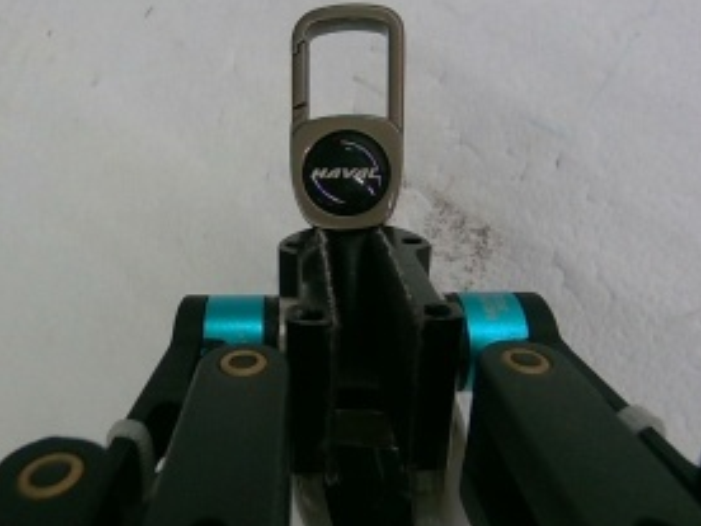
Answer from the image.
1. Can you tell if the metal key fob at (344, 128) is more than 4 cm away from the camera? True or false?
true
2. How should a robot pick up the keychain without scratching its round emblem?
Grip it gently by the sides of its metal frame, keeping the jaws off the emblem's face.
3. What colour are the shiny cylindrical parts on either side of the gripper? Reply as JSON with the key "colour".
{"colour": "turquoise"}
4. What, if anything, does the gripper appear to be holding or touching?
It appears to be holding or touching the bottom end of a metal keychain at the tip of its jaws.
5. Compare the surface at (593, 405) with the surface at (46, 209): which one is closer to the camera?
surface at (593, 405)
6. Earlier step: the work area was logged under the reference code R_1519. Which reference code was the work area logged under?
R_1519
